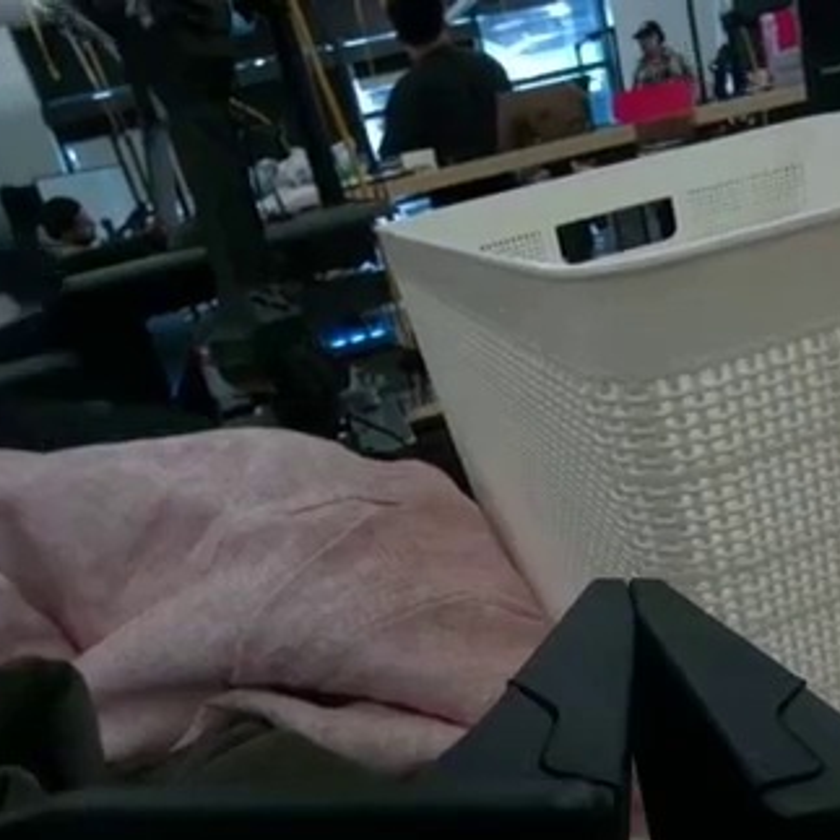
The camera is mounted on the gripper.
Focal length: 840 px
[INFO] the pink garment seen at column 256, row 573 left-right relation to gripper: Left
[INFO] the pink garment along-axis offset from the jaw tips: 8.7 in
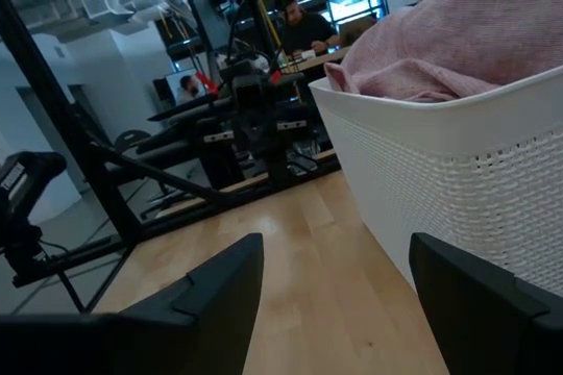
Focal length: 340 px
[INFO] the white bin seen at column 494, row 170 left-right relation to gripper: Right
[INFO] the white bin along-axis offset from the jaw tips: 2.6 in
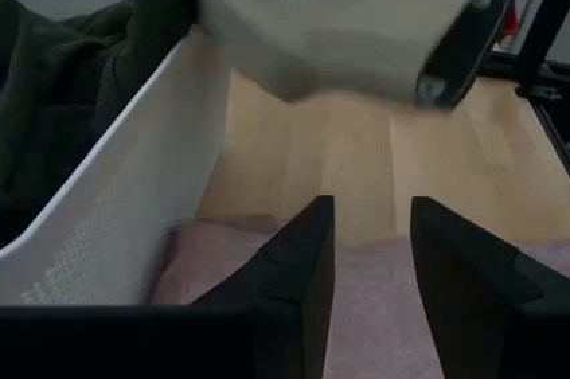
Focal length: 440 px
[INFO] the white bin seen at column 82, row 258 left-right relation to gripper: Left
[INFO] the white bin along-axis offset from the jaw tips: 2.6 in
